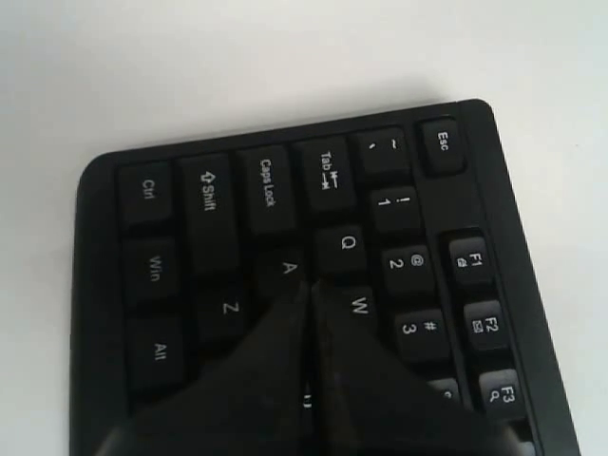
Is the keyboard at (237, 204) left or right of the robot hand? left
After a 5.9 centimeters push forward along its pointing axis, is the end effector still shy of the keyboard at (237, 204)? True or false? false
